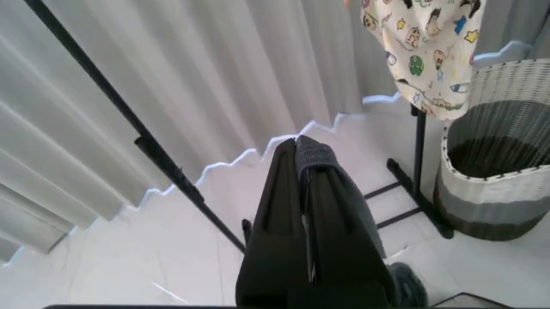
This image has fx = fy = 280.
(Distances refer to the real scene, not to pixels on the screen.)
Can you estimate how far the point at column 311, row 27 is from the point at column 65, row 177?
4.5 feet

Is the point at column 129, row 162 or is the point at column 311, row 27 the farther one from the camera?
the point at column 129, row 162

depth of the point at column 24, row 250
5.3 feet

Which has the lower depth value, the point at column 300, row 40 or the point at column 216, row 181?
the point at column 300, row 40

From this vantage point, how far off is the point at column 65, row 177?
4.5 feet

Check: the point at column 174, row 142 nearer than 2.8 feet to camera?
no

